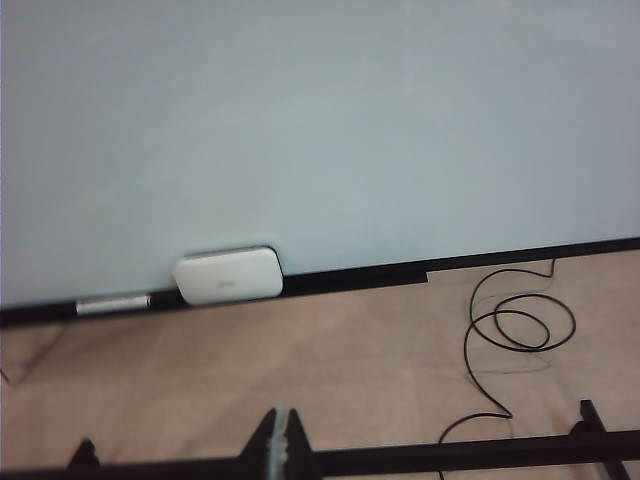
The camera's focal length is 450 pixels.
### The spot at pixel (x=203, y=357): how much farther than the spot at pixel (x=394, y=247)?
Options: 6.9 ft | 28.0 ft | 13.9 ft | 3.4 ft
3.4 ft

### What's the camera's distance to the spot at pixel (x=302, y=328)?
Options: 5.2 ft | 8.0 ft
5.2 ft

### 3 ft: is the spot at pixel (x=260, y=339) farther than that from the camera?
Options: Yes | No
Yes

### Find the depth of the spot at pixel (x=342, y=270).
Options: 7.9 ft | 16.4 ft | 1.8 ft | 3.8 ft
1.8 ft

